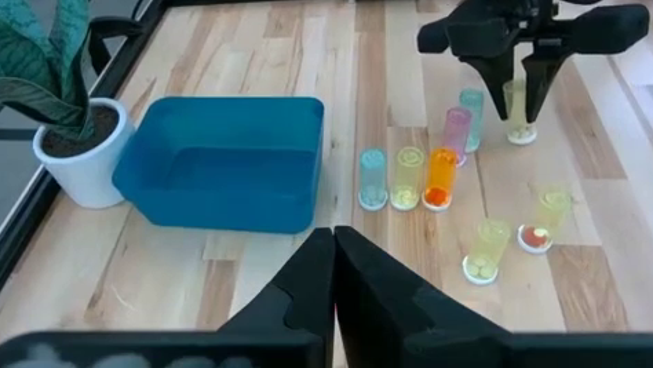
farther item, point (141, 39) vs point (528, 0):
Point (141, 39)
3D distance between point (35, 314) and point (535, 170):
48.2 cm
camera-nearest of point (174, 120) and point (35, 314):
Point (35, 314)
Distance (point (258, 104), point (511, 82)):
24.7 cm
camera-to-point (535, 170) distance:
44.6 cm
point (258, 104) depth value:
44.4 cm
